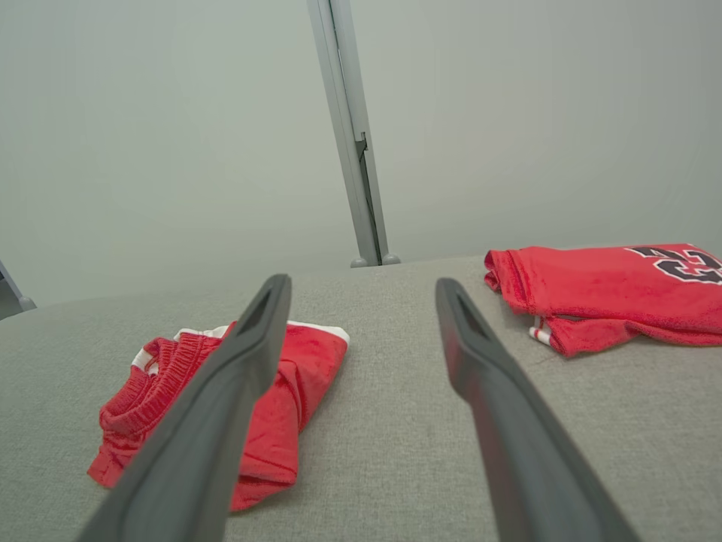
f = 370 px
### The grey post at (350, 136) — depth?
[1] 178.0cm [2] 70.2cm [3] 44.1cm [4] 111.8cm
2

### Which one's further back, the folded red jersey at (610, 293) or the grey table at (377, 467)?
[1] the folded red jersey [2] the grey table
1

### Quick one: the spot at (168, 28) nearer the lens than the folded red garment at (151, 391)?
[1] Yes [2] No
2

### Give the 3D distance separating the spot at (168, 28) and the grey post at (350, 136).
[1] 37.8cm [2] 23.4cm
1

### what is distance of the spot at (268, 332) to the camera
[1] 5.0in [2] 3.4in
2

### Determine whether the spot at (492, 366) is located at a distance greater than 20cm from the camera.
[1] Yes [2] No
2

